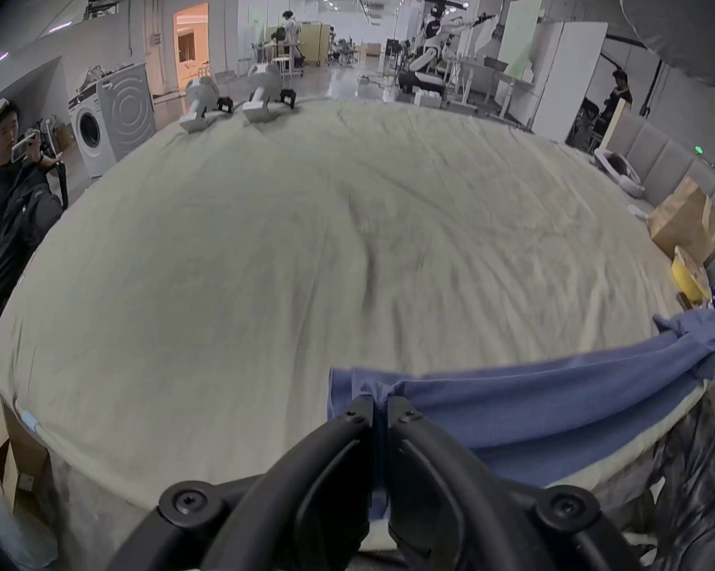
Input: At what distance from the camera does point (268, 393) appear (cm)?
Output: 19.4
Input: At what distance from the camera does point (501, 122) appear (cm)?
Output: 285.8
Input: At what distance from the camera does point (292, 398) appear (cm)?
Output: 19.2
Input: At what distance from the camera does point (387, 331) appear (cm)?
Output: 23.5
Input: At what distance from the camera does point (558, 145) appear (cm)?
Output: 81.4
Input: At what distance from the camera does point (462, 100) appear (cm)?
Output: 296.8
